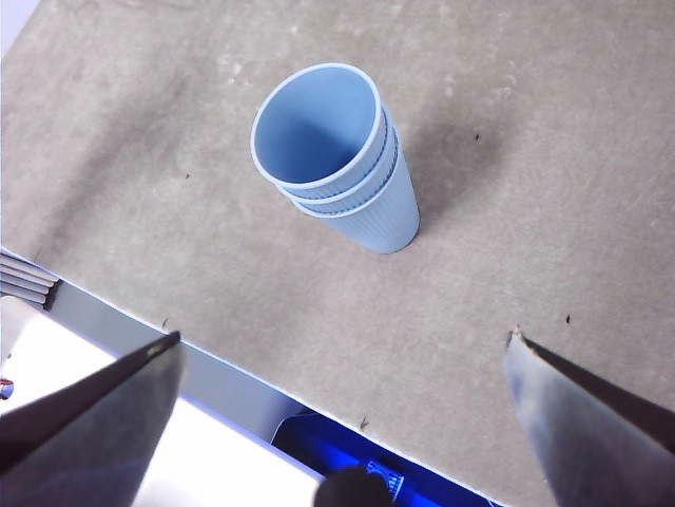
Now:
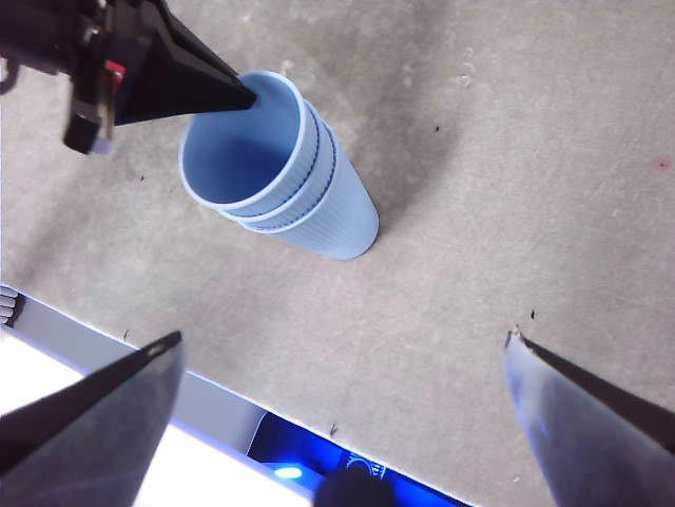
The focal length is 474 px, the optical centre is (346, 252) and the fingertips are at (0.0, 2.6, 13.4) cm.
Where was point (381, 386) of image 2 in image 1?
[413, 383]
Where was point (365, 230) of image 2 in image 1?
[407, 229]
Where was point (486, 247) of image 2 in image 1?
[523, 252]
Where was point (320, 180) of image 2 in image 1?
[382, 172]
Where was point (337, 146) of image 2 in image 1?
[398, 143]
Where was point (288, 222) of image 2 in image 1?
[345, 209]
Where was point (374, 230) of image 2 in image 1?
[414, 230]
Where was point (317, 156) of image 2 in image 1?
[383, 150]
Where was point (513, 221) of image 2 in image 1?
[550, 227]
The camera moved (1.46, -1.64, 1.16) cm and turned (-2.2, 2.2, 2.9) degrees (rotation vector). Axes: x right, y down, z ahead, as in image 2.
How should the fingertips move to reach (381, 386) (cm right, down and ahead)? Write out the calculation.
In image 1: (413, 383)
Lens distortion: small
With the camera's turn undone = (413, 383) rotated by (2.2, -2.2, -2.9) degrees = (400, 360)
Parallax in y = 360 − 386 = -26 px
Pixels from centre = 360 − 252 = 108 px
Depth = (focal length × move down − pixels from centre × move ahead) / parallax = (474 × (-1.64) − 108 × 1.16) / (-26) = (-777.36 − 125.28) / (-26) = -902.64 / (-26) = 34.7 cm
Right of the camera = (x − centre x) × depth / focal length = (381 − 346) × 34.7 / 474 = 2.6 cm
Down from the camera = (y − centre y) × depth / focal length = (386 − 252) × 34.7 / 474 = 9.8 cm
Offset = (right, down, depth) − fingertips = (2.6, 9.8, 34.7) − (0.0, 2.6, 13.4) = (2.6, 7.2, 21.3) cm
Would closing now pinch that exact spot? no
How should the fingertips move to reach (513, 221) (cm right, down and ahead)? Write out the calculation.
In image 1: (550, 227)
Lens distortion: small
With the camera's turn undone = (550, 227) rotated by (2.2, -2.2, -2.9) degrees = (527, 200)
Parallax in y = 200 − 221 = -21 px
Pixels from centre = 200 − 252 = -52 px
Depth = (focal length × move down − pixels from centre × move ahead) / parallax = (474 × (-1.64) − (-52) × 1.16) / (-21) = (-777.36 − (-60.32)) / (-21) = -717.04 / (-21) = 34.1 cm
Right of the camera = (x − centre x) × depth / focal length = (513 − 346) × 34.1 / 474 = 12.0 cm
Down from the camera = (y − centre y) × depth / focal length = (221 − 252) × 34.1 / 474 = -2.2 cm
Offset = (right, down, depth) − fingertips = (12.0, -2.2, 34.1) − (0.0, 2.6, 13.4) = (12.0, -4.8, 20.7) cm
Would closing now pinch that exact spot? no
